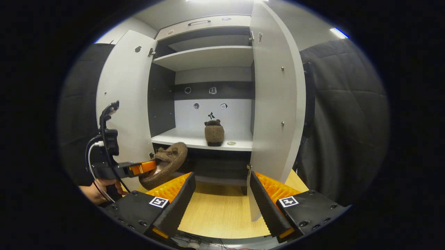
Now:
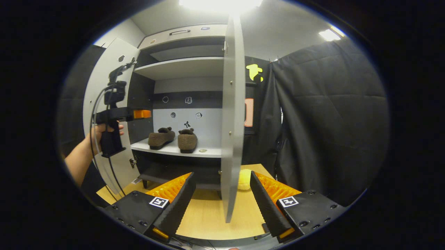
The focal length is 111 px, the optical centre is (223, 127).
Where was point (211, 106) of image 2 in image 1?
[236, 96]
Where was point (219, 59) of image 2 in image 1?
[245, 48]
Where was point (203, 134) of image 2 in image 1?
[230, 125]
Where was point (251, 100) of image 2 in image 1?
hidden
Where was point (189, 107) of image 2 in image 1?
[213, 98]
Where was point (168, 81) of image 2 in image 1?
[190, 71]
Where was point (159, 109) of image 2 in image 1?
[180, 100]
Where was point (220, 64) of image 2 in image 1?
[247, 53]
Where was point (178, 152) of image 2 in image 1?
[205, 145]
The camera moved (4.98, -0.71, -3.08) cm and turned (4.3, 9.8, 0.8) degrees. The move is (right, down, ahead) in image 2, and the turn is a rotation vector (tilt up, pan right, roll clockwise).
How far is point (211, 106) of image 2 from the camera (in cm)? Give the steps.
Match in image 1: (236, 96)
Lens distortion: too large to triangulate
Depth: about 76.2 cm
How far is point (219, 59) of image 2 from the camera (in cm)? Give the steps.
Match in image 1: (245, 48)
Lens distortion: too large to triangulate
Depth: about 44.3 cm
